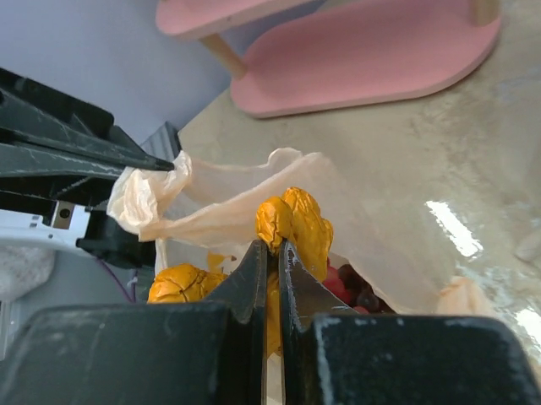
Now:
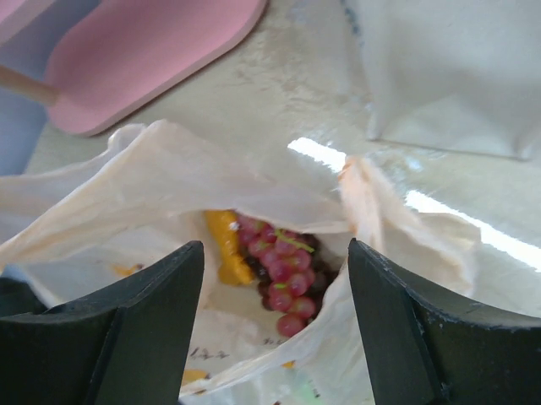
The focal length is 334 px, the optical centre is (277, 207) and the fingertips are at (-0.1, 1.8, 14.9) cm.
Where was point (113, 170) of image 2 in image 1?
[270, 187]
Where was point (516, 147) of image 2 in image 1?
out of view
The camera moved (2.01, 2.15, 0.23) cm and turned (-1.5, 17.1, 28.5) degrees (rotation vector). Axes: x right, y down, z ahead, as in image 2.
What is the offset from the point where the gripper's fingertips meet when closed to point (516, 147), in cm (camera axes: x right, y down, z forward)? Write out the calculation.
Match in image 1: out of view, so can't triangulate
Depth ~ 29.2 cm
Right of the camera ~ 21.3 cm
Down from the camera ~ -5.4 cm
From the fingertips = (right, down, depth) - fingertips = (21.3, -5.4, 29.2) - (-0.1, 1.8, 14.9) = (21.4, -7.2, 14.3) cm
Between the fingers? no
